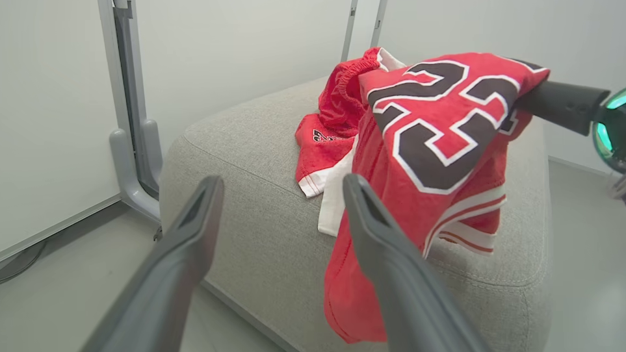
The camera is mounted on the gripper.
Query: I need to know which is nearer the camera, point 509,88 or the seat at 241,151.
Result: point 509,88
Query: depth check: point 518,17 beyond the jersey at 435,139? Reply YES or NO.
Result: YES
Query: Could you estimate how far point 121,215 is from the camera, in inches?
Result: about 30.3 inches
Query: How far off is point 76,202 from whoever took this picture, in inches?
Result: about 25.0 inches
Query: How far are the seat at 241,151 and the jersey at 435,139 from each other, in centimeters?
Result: about 32.3 centimeters
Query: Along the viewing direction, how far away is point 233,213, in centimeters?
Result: about 41.6 centimeters
